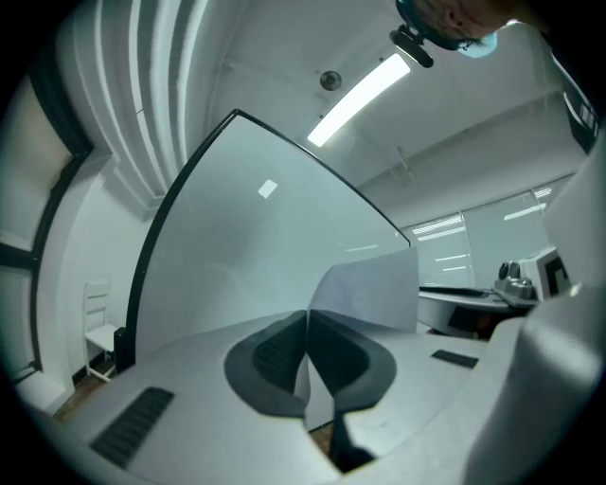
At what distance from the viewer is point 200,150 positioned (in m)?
0.234

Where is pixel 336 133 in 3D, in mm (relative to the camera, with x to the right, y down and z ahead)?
(447, -1476, 1642)

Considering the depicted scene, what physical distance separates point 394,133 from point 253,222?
223.9 cm

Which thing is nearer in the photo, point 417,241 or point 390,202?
point 417,241

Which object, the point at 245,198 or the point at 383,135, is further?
the point at 383,135

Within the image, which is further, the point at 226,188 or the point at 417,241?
the point at 417,241

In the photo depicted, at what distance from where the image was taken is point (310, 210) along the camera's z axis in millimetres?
381

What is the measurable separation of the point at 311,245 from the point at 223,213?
8.50 inches

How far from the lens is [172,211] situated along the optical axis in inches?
7.75

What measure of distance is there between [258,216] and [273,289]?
15.6 centimetres

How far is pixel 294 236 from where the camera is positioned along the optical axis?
336 millimetres

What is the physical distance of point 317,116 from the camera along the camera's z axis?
4.739 feet

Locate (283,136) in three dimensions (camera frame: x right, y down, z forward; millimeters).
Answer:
(-61, -320, 376)

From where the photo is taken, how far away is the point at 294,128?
1.637 metres

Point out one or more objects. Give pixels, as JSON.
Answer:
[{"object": "paper", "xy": [374, 290]}]

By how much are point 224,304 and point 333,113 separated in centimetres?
157.6

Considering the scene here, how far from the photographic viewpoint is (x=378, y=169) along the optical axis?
2.056m

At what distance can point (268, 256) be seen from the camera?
290mm
